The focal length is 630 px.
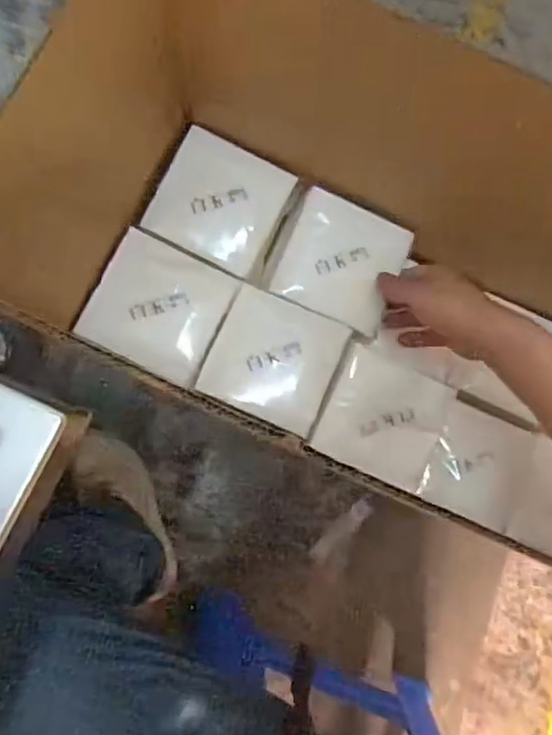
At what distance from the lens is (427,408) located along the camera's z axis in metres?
0.618

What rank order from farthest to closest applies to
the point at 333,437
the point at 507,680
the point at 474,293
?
the point at 507,680 → the point at 333,437 → the point at 474,293

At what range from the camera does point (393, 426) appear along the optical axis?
605 mm

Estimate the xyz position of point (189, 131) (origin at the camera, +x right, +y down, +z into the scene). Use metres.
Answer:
(-0.085, -0.233, 0.612)

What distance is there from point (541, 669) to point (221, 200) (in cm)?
90.6

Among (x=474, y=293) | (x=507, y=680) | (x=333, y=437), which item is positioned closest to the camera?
(x=474, y=293)

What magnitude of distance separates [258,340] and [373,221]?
165 mm

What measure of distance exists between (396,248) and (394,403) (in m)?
0.154

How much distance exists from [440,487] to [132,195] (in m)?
0.444

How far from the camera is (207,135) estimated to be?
24.13 inches

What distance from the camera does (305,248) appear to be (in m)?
0.616

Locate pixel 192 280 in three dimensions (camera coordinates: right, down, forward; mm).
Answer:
(-79, -84, 603)

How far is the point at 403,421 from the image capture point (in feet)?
1.994

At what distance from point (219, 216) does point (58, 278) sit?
16.0cm

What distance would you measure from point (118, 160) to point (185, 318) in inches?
6.39

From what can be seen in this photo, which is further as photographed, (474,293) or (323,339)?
(323,339)

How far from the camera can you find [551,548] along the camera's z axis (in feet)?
2.120

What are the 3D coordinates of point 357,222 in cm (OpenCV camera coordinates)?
(8.1, -14.5, 61.7)

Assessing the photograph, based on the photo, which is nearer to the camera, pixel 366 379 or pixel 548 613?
pixel 366 379

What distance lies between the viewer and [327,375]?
0.610m

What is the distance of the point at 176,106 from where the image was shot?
60.3 centimetres

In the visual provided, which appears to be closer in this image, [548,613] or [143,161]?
[143,161]

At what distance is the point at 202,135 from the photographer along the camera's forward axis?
0.612 m
